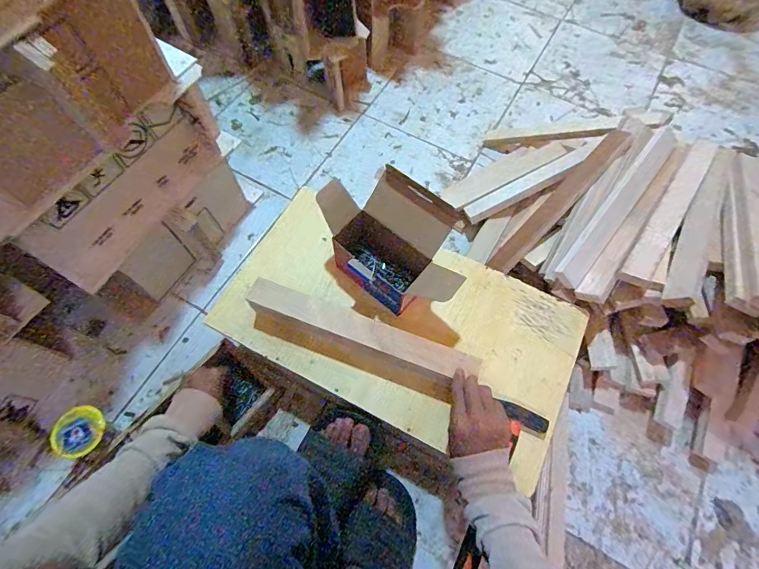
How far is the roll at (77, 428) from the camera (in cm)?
61.0
